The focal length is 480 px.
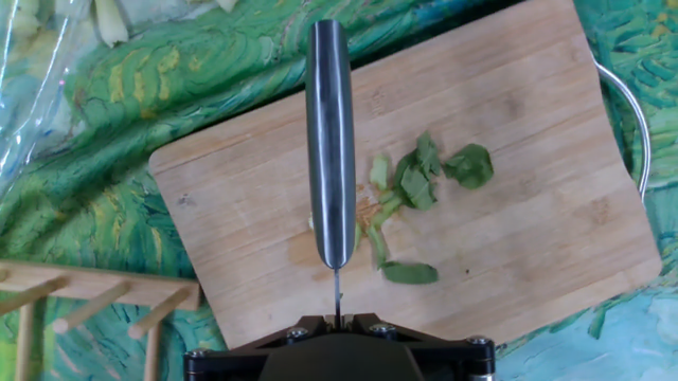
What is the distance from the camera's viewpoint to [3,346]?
0.372 meters

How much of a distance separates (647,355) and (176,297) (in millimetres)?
383

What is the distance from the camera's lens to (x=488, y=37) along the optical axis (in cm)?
35.8

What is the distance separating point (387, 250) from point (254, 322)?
11.5 cm

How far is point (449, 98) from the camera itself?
360 mm

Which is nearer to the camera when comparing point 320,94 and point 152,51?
point 320,94

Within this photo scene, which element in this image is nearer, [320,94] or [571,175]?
[320,94]

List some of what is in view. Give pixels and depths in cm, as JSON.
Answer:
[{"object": "bamboo cutting board", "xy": [531, 243], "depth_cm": 37.3}, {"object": "pakchoi", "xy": [418, 185], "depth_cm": 35.5}, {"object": "steel knife", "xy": [332, 138], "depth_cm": 15.8}]

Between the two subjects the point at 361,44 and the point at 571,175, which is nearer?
the point at 361,44

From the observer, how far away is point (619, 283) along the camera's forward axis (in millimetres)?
380

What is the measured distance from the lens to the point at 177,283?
0.360m

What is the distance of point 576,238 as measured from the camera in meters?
0.374

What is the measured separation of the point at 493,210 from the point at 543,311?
0.302 feet

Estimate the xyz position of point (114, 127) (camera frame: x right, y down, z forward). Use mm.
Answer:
(-170, -52, 357)

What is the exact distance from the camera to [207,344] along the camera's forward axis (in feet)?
1.237

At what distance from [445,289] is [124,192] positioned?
25.8 centimetres

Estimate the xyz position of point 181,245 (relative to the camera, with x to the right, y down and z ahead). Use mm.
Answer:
(-125, 37, 371)

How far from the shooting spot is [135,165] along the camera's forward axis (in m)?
0.360
